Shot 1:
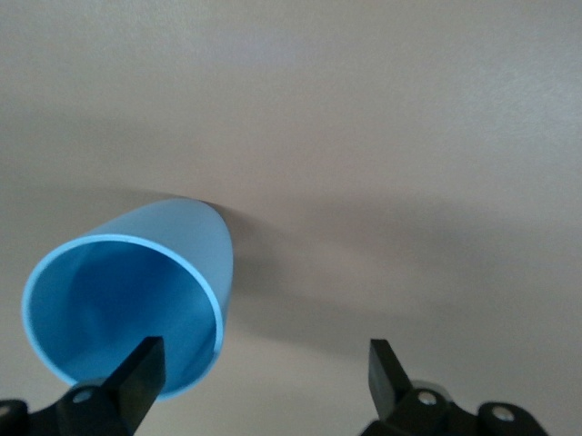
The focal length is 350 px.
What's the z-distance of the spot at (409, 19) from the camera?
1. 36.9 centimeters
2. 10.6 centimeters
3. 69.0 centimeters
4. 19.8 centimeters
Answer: 4. 19.8 centimeters
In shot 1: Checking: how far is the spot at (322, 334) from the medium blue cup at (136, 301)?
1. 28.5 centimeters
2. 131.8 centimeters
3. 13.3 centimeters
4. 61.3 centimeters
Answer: 3. 13.3 centimeters
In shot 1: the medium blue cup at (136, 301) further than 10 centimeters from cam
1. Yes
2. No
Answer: 1. Yes
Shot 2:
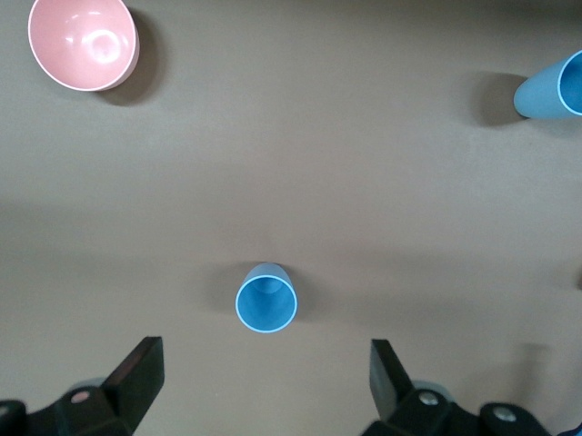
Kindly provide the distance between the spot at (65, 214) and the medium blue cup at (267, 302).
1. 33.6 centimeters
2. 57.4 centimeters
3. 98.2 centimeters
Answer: 1. 33.6 centimeters
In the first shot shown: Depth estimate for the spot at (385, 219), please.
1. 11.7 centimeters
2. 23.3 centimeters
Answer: 2. 23.3 centimeters
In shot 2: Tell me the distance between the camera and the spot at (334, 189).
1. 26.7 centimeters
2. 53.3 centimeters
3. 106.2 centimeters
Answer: 2. 53.3 centimeters
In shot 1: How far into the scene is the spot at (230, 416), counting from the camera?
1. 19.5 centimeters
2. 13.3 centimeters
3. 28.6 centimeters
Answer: 3. 28.6 centimeters
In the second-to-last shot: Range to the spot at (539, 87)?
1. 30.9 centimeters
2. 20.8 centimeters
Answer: 2. 20.8 centimeters
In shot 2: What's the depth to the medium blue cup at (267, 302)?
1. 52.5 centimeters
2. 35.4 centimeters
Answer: 1. 52.5 centimeters
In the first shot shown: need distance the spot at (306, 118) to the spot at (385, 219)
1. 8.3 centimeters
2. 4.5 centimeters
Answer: 1. 8.3 centimeters
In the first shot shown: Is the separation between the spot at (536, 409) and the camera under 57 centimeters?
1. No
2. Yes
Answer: 2. Yes
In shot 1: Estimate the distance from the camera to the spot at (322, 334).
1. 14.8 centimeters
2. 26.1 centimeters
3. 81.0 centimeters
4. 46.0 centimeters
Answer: 2. 26.1 centimeters
